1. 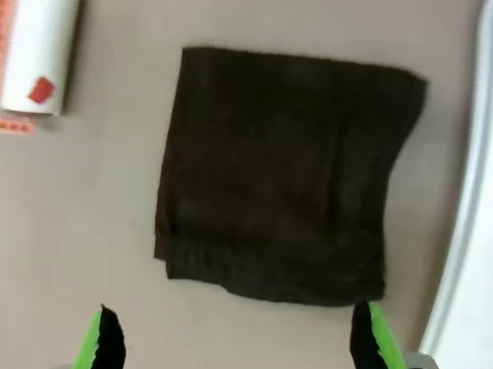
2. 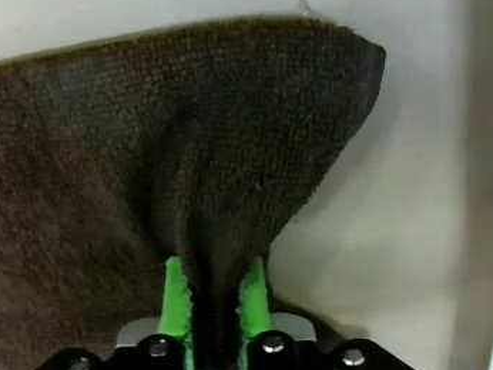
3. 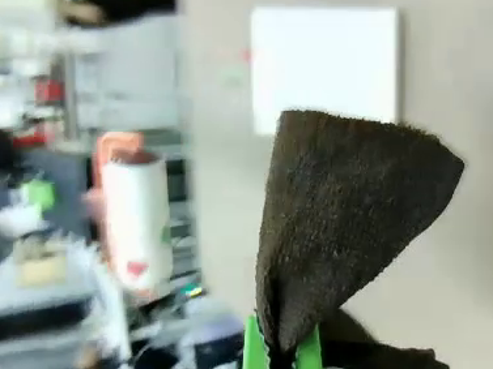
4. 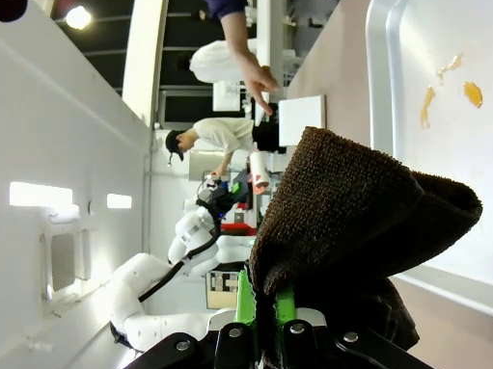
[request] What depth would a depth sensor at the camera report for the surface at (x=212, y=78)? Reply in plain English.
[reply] The camera depth at the surface at (x=212, y=78) is 3.945 m.
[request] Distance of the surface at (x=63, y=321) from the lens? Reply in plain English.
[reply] The estimated depth of the surface at (x=63, y=321) from the camera is 2.705 m.
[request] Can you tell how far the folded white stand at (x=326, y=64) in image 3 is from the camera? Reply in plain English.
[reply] The camera depth at the folded white stand at (x=326, y=64) in image 3 is 0.390 m.
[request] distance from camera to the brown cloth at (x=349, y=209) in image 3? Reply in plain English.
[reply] The camera is separated from the brown cloth at (x=349, y=209) in image 3 by 0.119 m.
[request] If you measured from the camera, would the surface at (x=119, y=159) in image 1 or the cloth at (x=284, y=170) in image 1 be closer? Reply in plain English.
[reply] Of the cloth at (x=284, y=170) in image 1 and the surface at (x=119, y=159) in image 1, the one nearer the lens is the cloth at (x=284, y=170) in image 1.
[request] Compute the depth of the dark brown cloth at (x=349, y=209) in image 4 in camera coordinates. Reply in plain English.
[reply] The distance from the camera to the dark brown cloth at (x=349, y=209) in image 4 is 0.107 m.
